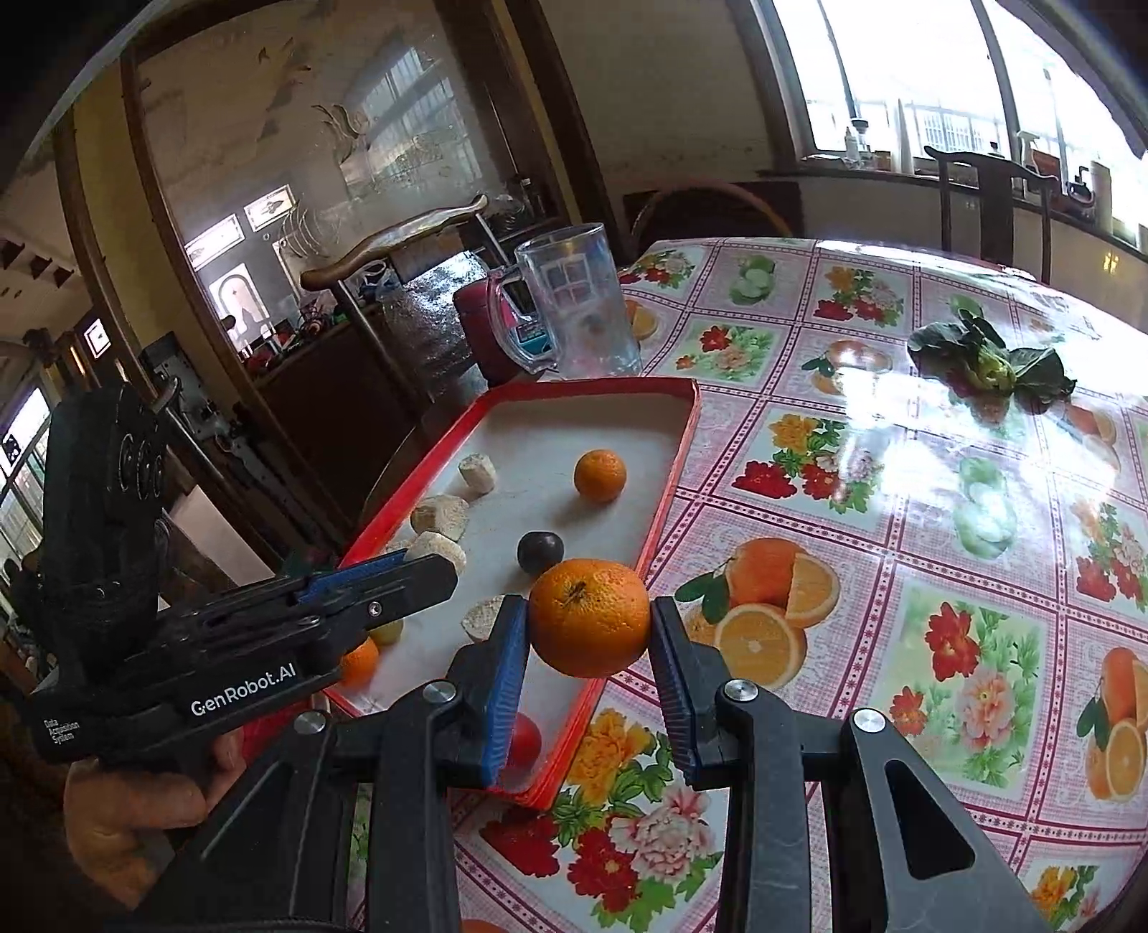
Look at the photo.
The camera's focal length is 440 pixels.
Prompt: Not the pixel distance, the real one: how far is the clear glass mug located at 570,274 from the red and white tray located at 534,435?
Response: The clear glass mug located at 570,274 and the red and white tray located at 534,435 sit about 14.1 cm from each other.

